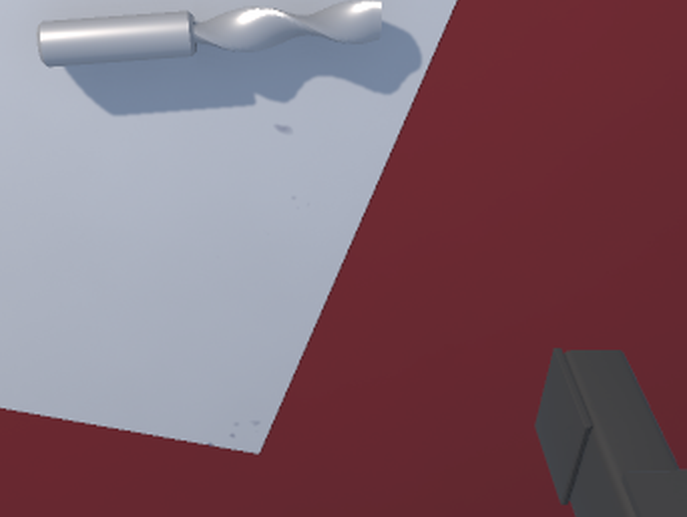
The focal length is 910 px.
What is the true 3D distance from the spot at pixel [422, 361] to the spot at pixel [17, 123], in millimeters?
~139 mm
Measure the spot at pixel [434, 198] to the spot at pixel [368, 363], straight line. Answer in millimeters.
~60 mm
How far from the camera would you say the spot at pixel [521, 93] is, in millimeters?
~237 mm
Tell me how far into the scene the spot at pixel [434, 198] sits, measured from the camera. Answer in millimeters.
~251 mm
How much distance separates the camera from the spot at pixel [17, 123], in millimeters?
~222 mm
